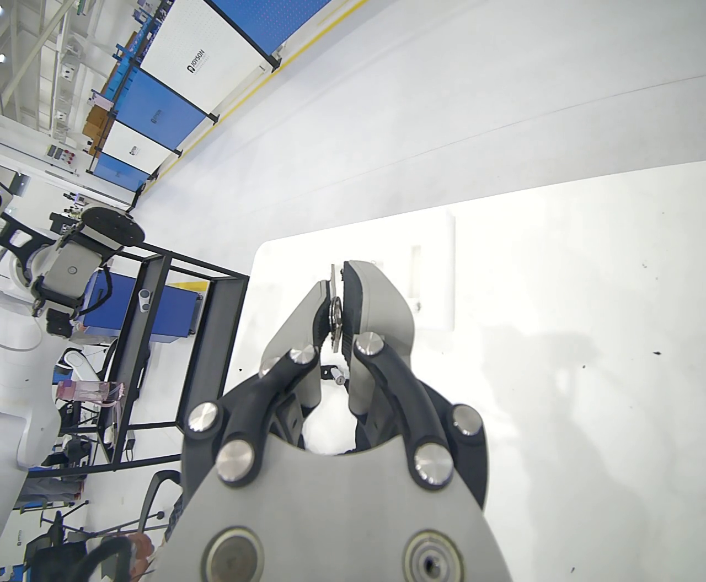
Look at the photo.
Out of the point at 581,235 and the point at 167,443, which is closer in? The point at 581,235.
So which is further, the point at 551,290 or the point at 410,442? The point at 551,290 is the more distant one.
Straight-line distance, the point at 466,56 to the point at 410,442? About 1716 millimeters, straight-line.
